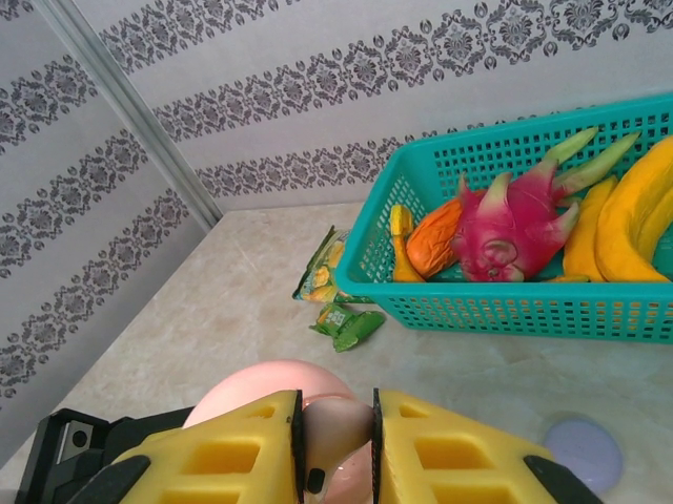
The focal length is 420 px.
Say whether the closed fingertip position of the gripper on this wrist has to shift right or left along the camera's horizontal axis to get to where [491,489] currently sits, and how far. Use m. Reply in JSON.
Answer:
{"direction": "right", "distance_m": 0.021}

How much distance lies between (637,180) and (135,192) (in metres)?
0.759

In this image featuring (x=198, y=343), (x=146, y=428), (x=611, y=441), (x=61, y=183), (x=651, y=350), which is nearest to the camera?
(x=146, y=428)

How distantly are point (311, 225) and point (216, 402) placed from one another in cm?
59.9

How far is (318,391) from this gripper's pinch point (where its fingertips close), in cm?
1.1

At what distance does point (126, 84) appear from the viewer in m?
0.718

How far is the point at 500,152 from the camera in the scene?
19.57 inches

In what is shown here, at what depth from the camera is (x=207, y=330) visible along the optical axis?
600 mm

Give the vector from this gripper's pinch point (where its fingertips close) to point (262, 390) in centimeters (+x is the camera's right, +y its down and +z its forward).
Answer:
(-1.9, -0.2, 1.1)

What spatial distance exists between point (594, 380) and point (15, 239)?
75.6 centimetres

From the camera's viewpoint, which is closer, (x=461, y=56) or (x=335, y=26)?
(x=461, y=56)

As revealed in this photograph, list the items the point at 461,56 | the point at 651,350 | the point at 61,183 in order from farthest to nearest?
the point at 61,183
the point at 461,56
the point at 651,350

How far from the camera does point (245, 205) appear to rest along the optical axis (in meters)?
0.836

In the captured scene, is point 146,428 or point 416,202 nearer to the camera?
point 146,428

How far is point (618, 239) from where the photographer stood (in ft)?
1.153

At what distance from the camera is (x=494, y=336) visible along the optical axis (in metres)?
0.405

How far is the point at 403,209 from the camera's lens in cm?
47.0

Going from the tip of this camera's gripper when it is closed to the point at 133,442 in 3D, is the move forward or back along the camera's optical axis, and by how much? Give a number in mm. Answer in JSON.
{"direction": "forward", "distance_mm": 38}

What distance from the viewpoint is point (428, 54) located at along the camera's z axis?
47.8 centimetres

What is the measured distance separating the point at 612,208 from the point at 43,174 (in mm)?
761

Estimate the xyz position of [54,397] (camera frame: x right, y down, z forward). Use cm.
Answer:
(-45.1, 22.5, 65.3)

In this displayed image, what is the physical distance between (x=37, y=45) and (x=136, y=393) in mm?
547

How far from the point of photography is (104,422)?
0.162 m

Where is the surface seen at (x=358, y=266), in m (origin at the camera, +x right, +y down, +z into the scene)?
(0.022, 0.010, 0.420)

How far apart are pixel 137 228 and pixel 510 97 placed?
2.152 ft

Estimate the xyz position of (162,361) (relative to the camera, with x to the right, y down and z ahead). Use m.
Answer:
(-0.248, 0.150, 0.586)

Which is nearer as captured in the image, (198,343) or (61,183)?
(198,343)
